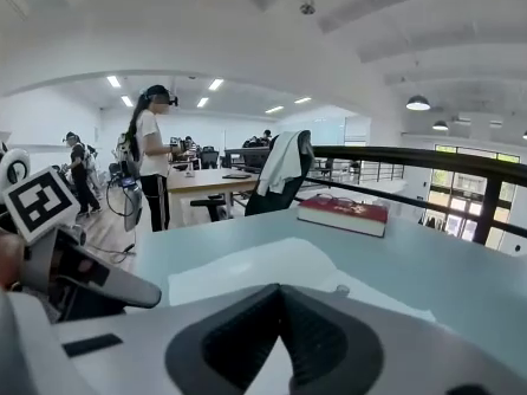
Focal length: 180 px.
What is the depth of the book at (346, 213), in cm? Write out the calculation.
Physical span ≈ 27.0 cm
Endpoints: (299, 204), (385, 222)
Span in the image = √((385 - 299)² + (222 - 204)²) = 88 px
Distance from the camera = focal length × physical span / span in the image = 180 × 27.0 / 88 = 55.2 cm
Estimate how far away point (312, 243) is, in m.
0.431
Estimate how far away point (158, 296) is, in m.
0.159
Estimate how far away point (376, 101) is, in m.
4.412
